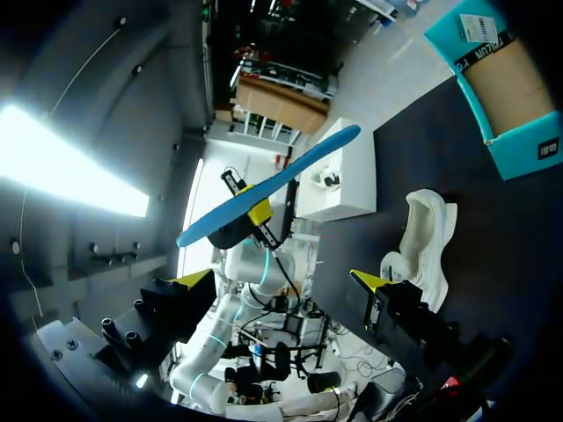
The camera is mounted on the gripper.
**Question:** What is the depth value of pixel <288, 153>, in meters? A rough figure will do. Answer in a sentence.
**Answer:** The camera is 5.1m from pixel <288, 153>.

**Question:** Can you tell how far pixel <200, 108> is from the camera, in meters? A rough figure will do. Answer in a sentence.
**Answer:** The camera is 3.9m from pixel <200, 108>.

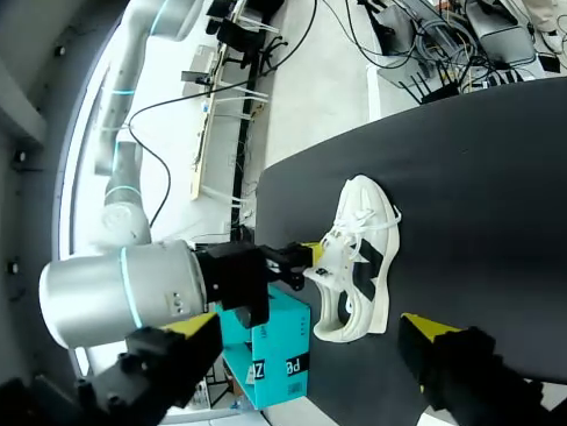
**Question:** What is the depth value of pixel <232, 182>, in meters? A rough figure will do. Answer in a sentence.
**Answer:** The camera is 3.5m from pixel <232, 182>.

**Question:** Can you tell how far pixel <122, 313> is from the camera, in meters? A rough figure will do. Answer in a sentence.
**Answer:** The camera is 0.2m from pixel <122, 313>.

